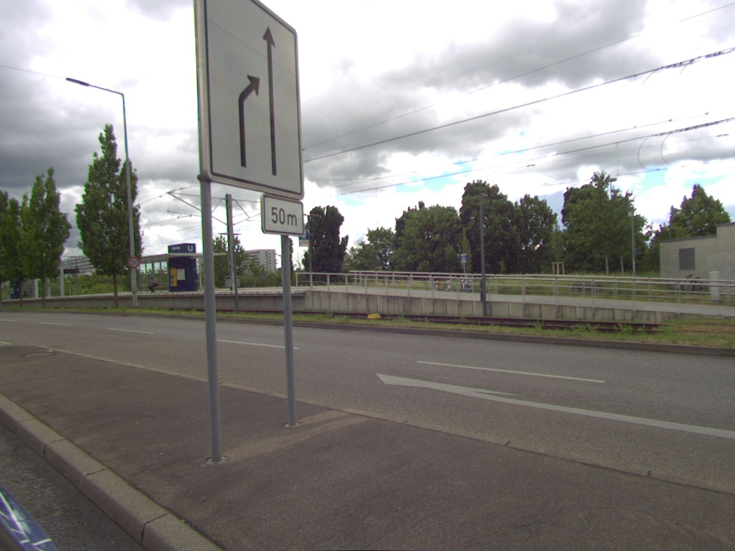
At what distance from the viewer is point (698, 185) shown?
41219 mm

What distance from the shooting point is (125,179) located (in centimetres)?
2645

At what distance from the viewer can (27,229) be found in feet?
105

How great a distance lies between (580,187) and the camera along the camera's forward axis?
4450 cm

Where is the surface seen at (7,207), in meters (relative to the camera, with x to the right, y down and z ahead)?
(-31.03, -5.69, 39.49)

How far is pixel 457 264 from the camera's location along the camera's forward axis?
140 ft

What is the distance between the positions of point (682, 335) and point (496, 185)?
123 ft

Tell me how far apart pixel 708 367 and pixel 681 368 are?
39 cm

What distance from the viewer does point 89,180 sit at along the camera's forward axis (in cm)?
2664

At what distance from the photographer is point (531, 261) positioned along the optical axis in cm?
4729

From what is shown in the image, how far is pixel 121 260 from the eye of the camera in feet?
83.8

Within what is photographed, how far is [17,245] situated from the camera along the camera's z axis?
3182 centimetres

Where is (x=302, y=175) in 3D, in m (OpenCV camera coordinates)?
(-0.63, -0.95, 4.44)

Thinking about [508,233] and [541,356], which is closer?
[541,356]

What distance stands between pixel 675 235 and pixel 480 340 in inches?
1274

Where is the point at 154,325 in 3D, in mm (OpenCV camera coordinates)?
(-7710, 1770, 16624)

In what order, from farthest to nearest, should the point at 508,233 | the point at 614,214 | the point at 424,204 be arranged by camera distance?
the point at 424,204 → the point at 508,233 → the point at 614,214

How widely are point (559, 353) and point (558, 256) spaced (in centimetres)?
2892

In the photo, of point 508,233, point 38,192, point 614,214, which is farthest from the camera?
point 508,233

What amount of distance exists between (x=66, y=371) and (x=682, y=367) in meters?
9.67

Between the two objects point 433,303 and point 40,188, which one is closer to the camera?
point 433,303

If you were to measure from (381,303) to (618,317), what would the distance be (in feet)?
31.8
